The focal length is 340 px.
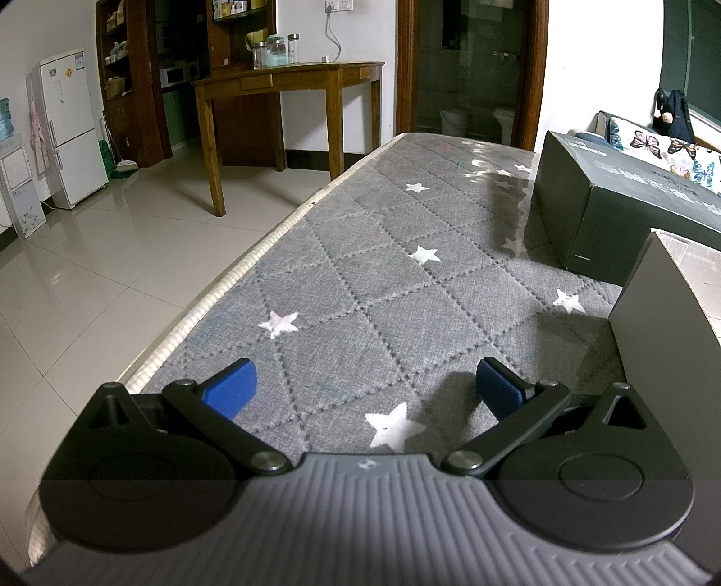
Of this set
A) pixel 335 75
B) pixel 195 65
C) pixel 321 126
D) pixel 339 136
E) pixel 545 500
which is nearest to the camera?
pixel 545 500

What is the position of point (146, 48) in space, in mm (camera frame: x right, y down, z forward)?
(-2072, -2192, 2047)

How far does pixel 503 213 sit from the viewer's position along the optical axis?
28.9 cm

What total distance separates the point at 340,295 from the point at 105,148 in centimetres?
360.8

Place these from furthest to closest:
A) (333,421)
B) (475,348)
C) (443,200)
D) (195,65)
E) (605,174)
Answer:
(195,65) → (443,200) → (605,174) → (475,348) → (333,421)

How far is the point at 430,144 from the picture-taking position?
1.546 ft

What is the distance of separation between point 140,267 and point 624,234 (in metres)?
1.721

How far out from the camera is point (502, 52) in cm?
242.2

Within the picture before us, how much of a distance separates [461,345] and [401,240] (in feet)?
0.352

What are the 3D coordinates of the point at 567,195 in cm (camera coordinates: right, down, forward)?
(15.7, -6.8, 22.5)

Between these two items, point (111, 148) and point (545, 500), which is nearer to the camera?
point (545, 500)

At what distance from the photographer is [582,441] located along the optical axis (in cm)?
5.5

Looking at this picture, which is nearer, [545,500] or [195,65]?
[545,500]

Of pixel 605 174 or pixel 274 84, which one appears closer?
pixel 605 174

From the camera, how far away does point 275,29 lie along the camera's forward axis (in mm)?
1676

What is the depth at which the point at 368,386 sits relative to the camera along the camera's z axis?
0.491 feet

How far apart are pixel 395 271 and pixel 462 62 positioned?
3.551m

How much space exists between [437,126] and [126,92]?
10.723 ft

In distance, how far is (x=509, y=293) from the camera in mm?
201

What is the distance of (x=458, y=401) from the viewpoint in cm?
14.2

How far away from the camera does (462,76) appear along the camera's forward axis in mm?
2893

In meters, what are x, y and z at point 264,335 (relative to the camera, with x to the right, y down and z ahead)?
(-0.055, 0.028, 0.175)

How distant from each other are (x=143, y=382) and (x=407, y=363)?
139 millimetres
